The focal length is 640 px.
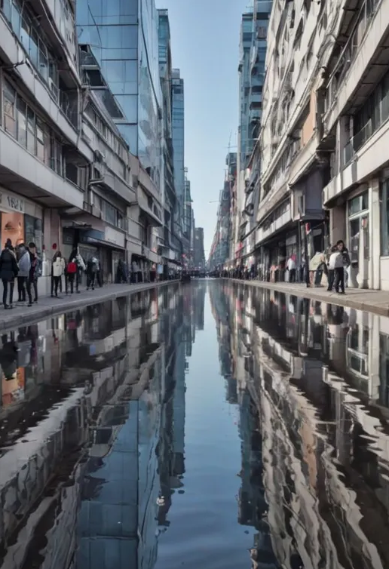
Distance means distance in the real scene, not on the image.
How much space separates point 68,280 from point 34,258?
12179 mm

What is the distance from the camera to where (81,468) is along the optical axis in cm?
386

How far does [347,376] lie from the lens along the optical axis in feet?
24.0

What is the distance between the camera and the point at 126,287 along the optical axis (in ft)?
151

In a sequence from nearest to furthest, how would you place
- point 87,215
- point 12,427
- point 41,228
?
point 12,427
point 41,228
point 87,215

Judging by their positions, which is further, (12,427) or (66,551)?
(12,427)

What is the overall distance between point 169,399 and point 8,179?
18600 mm

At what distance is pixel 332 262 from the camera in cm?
2549

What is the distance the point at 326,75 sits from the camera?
112 feet

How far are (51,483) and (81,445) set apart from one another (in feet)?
2.56

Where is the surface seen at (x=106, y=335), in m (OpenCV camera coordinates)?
(-1.76, 1.02, 12.66)

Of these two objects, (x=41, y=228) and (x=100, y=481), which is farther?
(x=41, y=228)

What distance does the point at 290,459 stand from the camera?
4055 mm

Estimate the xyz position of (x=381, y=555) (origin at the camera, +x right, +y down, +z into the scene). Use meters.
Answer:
(0.77, 1.12, 2.62)

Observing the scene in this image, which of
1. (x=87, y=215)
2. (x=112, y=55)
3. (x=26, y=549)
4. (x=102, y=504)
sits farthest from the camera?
(x=112, y=55)

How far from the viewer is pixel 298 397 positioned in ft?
20.0

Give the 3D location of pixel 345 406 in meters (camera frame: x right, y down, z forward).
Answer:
(1.34, 1.08, 5.65)

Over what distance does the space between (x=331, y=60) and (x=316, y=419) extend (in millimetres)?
30403

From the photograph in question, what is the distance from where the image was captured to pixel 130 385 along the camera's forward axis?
6733 mm

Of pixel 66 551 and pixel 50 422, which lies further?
pixel 50 422

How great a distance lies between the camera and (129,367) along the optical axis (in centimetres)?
812

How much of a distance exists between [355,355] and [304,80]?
35.5 m

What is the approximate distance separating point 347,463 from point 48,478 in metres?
1.82
